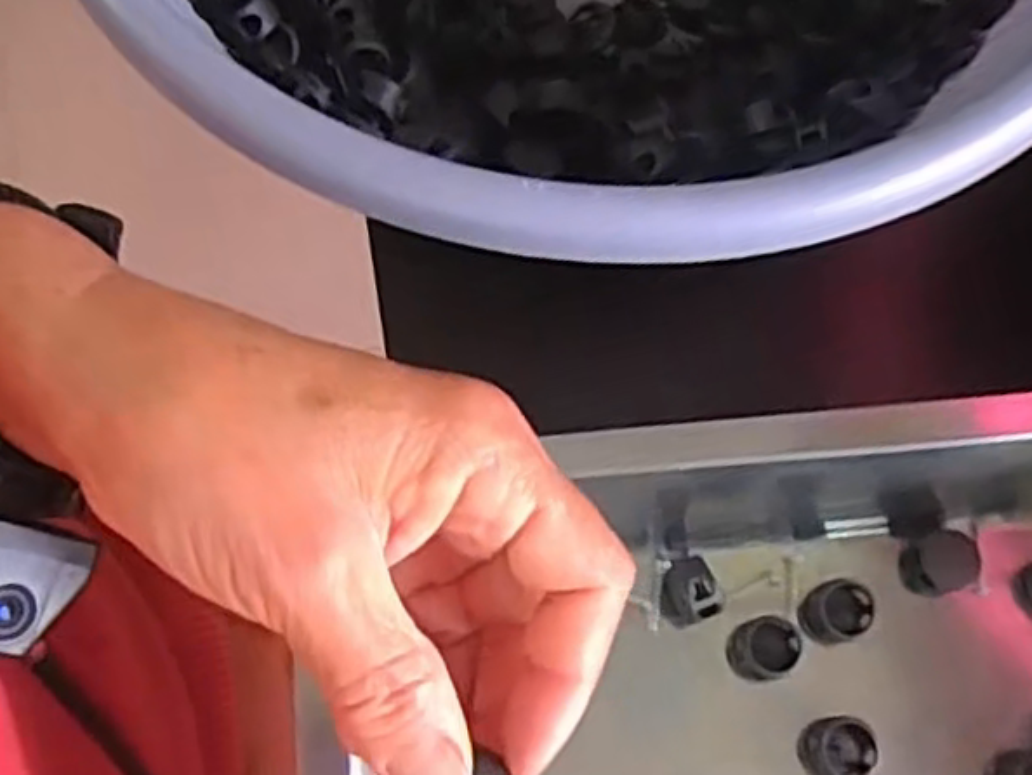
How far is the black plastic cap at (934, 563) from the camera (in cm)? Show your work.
Edges: (898, 562), (981, 562)
Actual size ≈ 2.4 cm
Apparent size = 981 − 898 = 83 px
Focal length ≈ 1110 px
Depth = focal length × actual size / apparent size = 1110 × 2.4 / 83 = 32.1 cm
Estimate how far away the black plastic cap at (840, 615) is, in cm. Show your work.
Edges: (796, 612), (875, 612)
Actual size ≈ 2.2 cm
Apparent size = 875 − 796 = 79 px
Depth = focal length × actual size / apparent size = 1110 × 2.2 / 79 = 30.9 cm
